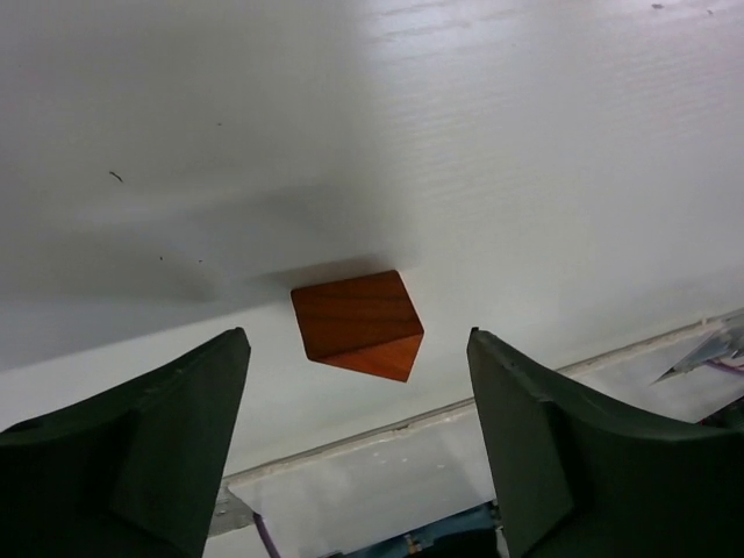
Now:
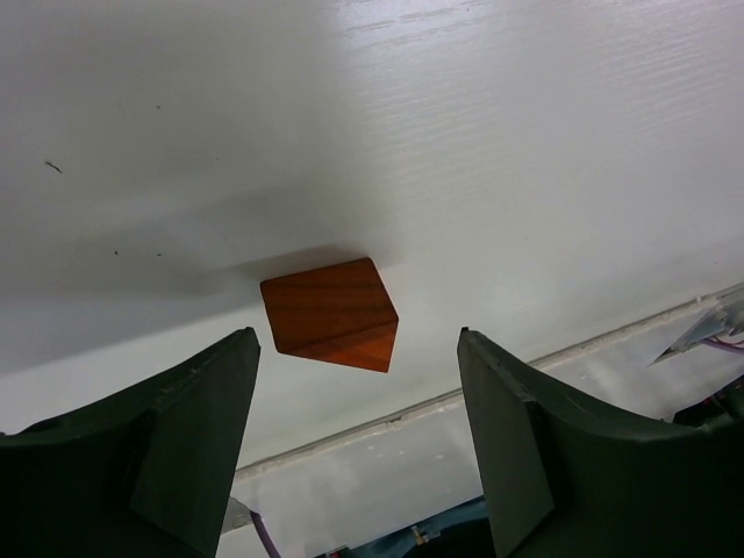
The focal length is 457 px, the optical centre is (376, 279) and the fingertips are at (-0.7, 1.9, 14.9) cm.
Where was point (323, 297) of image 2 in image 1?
[351, 307]
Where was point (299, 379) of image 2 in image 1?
[306, 386]
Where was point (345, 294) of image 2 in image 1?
[374, 306]
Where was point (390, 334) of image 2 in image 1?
[414, 345]
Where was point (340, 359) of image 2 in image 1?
[365, 368]
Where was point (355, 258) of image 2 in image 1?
[382, 271]
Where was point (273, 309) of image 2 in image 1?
[304, 318]
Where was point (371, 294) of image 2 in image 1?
[398, 307]
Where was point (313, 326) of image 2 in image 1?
[341, 336]
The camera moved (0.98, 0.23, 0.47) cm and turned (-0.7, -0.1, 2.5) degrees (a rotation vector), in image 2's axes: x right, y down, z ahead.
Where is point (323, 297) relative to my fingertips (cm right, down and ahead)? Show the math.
In image 1: (351, 307)
Lens distortion: small
With the camera's turn undone = (351, 307) rotated by (0.7, 0.1, -2.5) degrees = (353, 302)
Disparity in x = 353 - 323 = 30 px
Pixels from centre = 353 - 376 = -23 px
Depth = (focal length · move right - pixels from centre · move ahead) / disparity = (457 · 0.98 - (-23) · 0.47) / 30 = (447.86 - (-10.81)) / 30 = 458.67 / 30 = 15.3 cm
Right of the camera = (x - centre x) · depth / focal length = (323 - 376) · 15.3 / 457 = -1.8 cm
Down from the camera = (y - centre y) · depth / focal length = (297 - 279) · 15.3 / 457 = 0.6 cm
Offset = (right, down, depth) - fingertips = (-1.8, 0.6, 15.3) - (-0.7, 1.9, 14.9) = (-1.1, -1.3, 0.4) cm
Between the fingers? maybe
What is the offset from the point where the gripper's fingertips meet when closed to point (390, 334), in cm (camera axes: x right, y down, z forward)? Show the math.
In image 1: (414, 345)
Lens distortion: small
With the camera's turn undone = (414, 345) rotated by (0.7, 0.1, -2.5) degrees = (417, 338)
Disparity in x = 417 - 390 = 27 px
Pixels from centre = 417 - 376 = 41 px
Depth = (focal length · move right - pixels from centre · move ahead) / disparity = (457 · 0.98 - 41 · 0.47) / 27 = (447.86 - 19.27) / 27 = 428.59 / 27 = 15.9 cm
Right of the camera = (x - centre x) · depth / focal length = (390 - 376) · 15.9 / 457 = 0.5 cm
Down from the camera = (y - centre y) · depth / focal length = (334 - 279) · 15.9 / 457 = 1.9 cm
Offset = (right, down, depth) - fingertips = (0.5, 1.9, 15.9) - (-0.7, 1.9, 14.9) = (1.2, 0.0, 1.0) cm
Between the fingers? maybe
